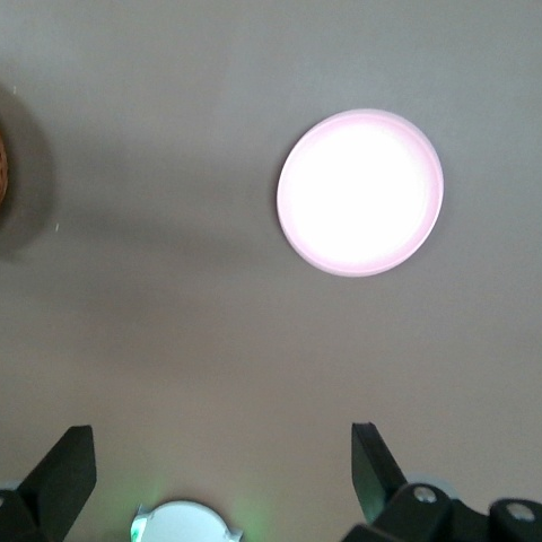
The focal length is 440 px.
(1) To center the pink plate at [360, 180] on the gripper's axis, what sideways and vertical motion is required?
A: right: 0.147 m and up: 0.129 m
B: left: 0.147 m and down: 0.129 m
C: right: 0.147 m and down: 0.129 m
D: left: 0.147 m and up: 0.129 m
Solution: A
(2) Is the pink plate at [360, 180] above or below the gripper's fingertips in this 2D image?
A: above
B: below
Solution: A
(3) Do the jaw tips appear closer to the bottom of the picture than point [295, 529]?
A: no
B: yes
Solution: A
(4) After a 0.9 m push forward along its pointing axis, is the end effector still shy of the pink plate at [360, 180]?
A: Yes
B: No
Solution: B
